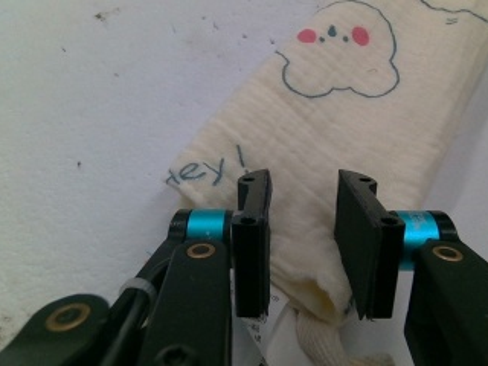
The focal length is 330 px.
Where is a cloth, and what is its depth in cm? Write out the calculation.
Position in the image: (351, 102)
Opposite edges: (265, 62), (433, 172)
Apparent size = sqrt((433 - 265)^2 + (172 - 62)^2) = 201 px
Real size: about 7.5 cm
Distance = focal length * real size / apparent size = 330 * 7.5 / 201 = 12.3 cm
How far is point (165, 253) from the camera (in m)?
0.075
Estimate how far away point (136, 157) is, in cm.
13.0
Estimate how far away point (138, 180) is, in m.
0.126
